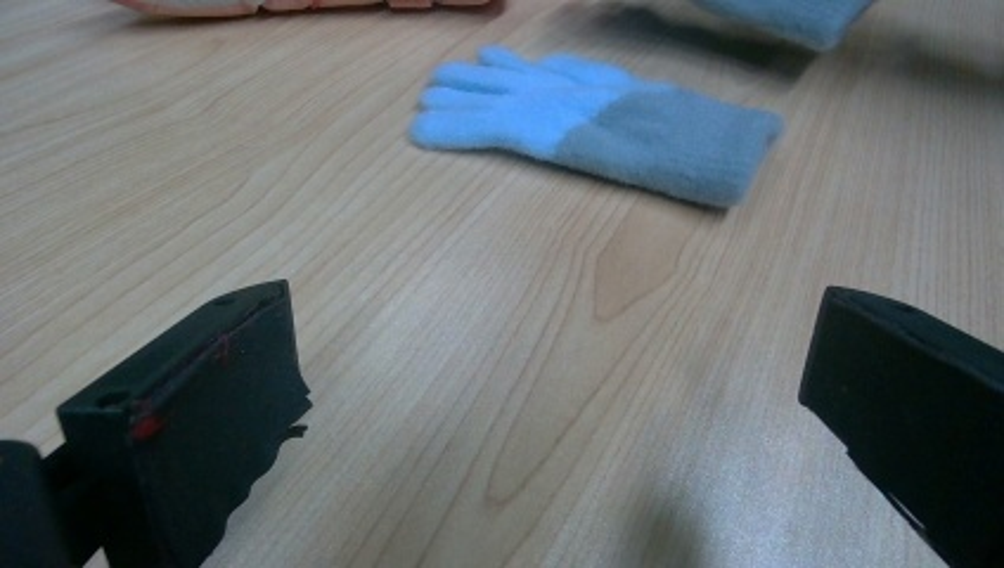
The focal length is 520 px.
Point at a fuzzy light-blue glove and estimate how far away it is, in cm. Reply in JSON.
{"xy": [562, 110], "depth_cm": 19.3}
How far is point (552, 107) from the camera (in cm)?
19.4
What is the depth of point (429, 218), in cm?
17.1
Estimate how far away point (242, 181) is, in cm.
17.9
